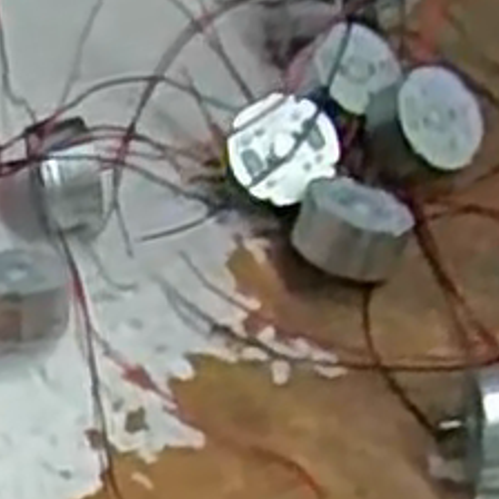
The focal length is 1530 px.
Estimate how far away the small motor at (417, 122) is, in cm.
34.7
